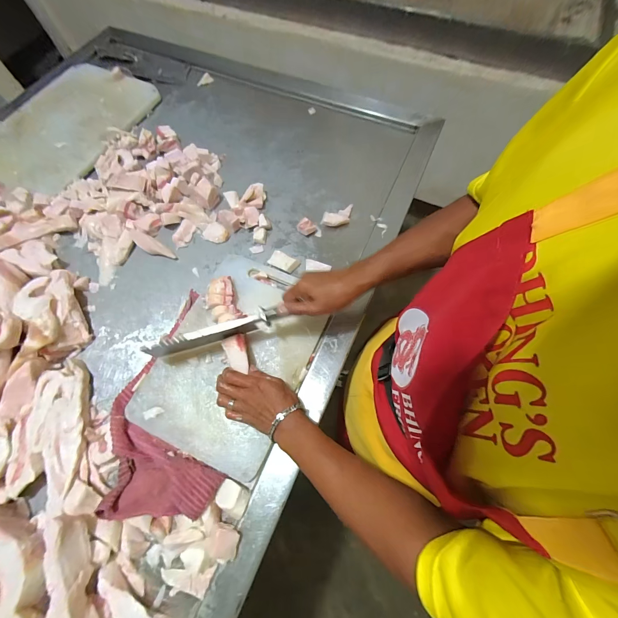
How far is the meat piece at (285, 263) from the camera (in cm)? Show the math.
Opposite edges: (271, 255), (296, 268)
Real span ≈ 5.7 cm
Span in the image = √((296 − 271)² + (268 − 255)²) = 28 px
Focal length ≈ 290 px
Distance = focal length × real span ÷ span in the image = 290 × 5.7 ÷ 28 = 59.0 cm
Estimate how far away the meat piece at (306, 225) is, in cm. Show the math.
Opposite edges: (299, 220), (314, 233)
Real span ≈ 4.2 cm
Span in the image = √((314 − 299)² + (233 − 220)²) = 20 px
Distance = focal length × real span ÷ span in the image = 290 × 4.2 ÷ 20 = 60.9 cm
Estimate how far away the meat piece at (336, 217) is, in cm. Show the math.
Opposite edges: (320, 223), (351, 213)
Real span ≈ 6.8 cm
Span in the image = √((351 − 320)² + (223 − 213)²) = 33 px
Distance = focal length × real span ÷ span in the image = 290 × 6.8 ÷ 33 = 59.8 cm
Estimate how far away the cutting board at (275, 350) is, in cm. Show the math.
Opposite edges: (265, 266), (170, 443)
Real span ≈ 35.2 cm
Span in the image = √((265 − 170)² + (443 − 266)²) = 201 px
Distance = focal length × real span ÷ span in the image = 290 × 35.2 ÷ 201 = 50.8 cm
